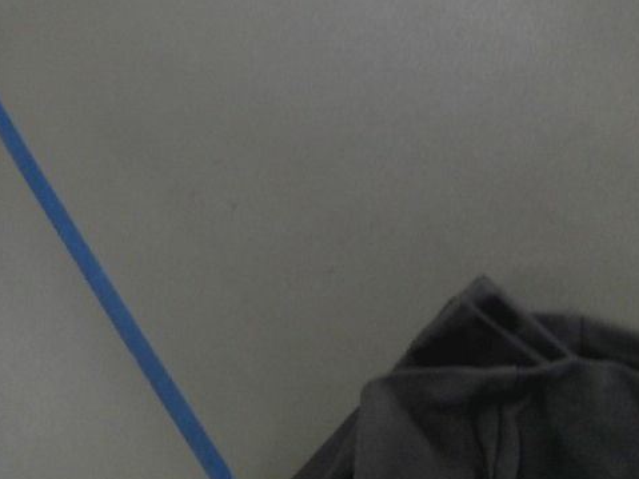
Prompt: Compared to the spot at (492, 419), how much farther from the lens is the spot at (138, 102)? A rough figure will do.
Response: 0.06 m

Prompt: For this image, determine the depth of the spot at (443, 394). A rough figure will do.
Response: 0.22 m

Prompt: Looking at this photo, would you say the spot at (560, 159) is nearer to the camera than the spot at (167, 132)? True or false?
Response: true

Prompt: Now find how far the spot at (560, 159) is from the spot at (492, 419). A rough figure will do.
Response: 0.09 m

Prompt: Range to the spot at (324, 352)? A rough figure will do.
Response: 0.24 m

